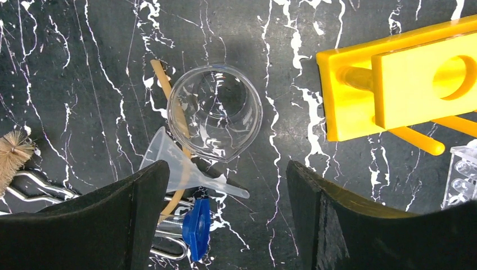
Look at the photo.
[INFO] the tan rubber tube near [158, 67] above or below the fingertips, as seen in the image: above
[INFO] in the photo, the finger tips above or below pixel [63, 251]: above
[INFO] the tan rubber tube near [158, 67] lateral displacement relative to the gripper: 5.7cm to the left
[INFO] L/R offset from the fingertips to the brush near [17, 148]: 18.4cm to the left
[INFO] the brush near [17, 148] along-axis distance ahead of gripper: 4.7cm
